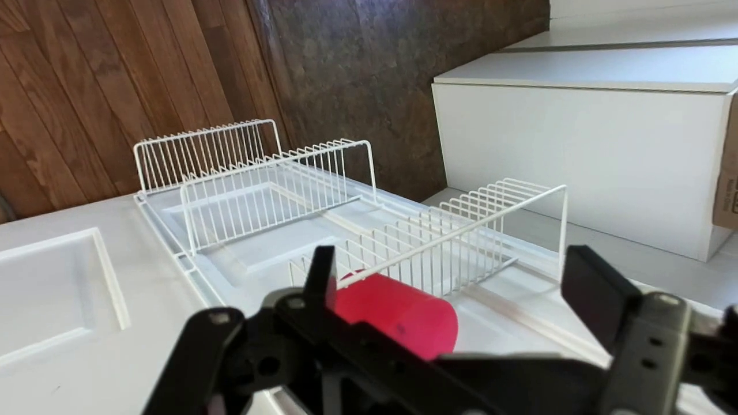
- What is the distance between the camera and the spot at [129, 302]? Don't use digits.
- Five hundred eight millimetres.
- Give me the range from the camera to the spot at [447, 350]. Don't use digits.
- Three hundred nine millimetres.
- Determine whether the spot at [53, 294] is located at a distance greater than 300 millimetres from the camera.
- Yes.
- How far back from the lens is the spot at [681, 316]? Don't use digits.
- One hundred seven millimetres.
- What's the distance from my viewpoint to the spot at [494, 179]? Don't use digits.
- One thousand one hundred eighty-six millimetres.
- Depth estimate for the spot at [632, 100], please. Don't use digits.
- Eight hundred fifty-eight millimetres.
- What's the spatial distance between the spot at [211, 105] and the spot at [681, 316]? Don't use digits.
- Nine hundred seventy-nine millimetres.
